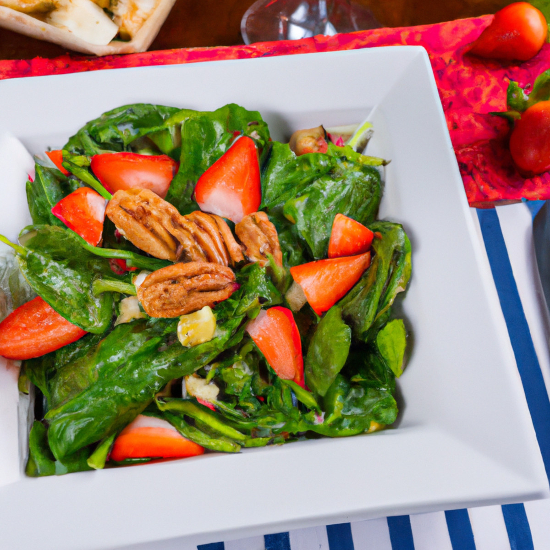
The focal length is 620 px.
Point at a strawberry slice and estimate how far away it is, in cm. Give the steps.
Location: (153, 441)
Opposite edges: (114, 440), (203, 448)
Apparent span = √((203 − 114)² + (448 − 440)²) = 89 px
Real span ≈ 3.4 cm
Distance from the camera = focal length × real span / apparent span = 620 × 3.4 / 89 = 23.7 cm
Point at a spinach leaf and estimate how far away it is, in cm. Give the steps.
Location: (128, 390)
Opposite edges: (49, 441), (240, 317)
Apparent span = √((240 − 49)² + (441 − 317)²) = 228 px
Real span ≈ 8.4 cm
Distance from the camera = focal length × real span / apparent span = 620 × 8.4 / 228 = 22.8 cm
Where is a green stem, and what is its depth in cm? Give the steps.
Location: (123, 255)
Opposite edges: (10, 244), (170, 264)
Apparent span = √((170 − 10)² + (264 − 244)²) = 161 px
Real span ≈ 6.2 cm
Distance from the camera = focal length × real span / apparent span = 620 × 6.2 / 161 = 23.9 cm
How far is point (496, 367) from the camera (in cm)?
21.9
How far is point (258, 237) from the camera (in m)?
0.238
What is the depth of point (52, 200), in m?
0.254
